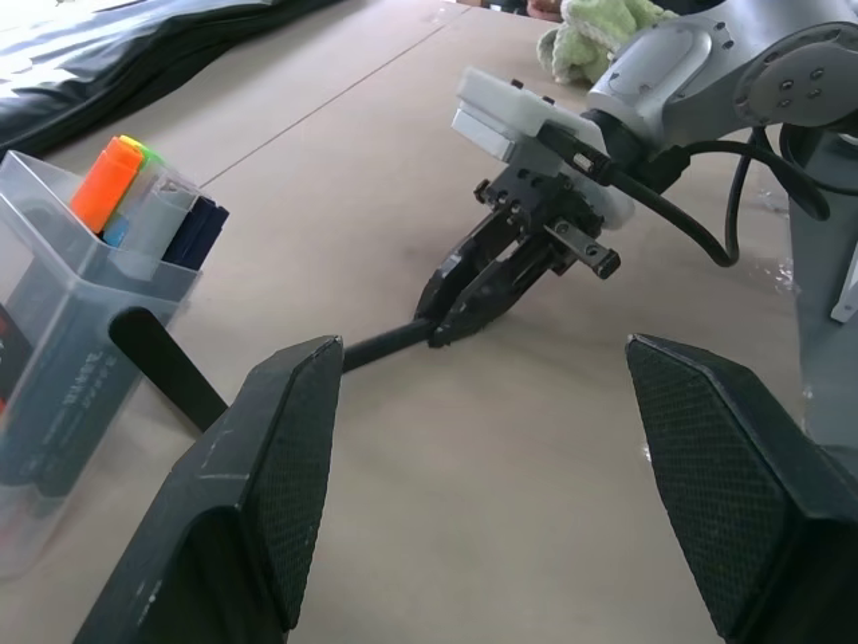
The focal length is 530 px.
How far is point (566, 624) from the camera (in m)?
0.172
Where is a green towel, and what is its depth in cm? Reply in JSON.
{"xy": [579, 47], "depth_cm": 49.2}
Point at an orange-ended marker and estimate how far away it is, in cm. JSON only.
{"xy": [102, 188], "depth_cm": 16.8}
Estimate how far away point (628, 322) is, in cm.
28.2
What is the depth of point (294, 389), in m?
0.074
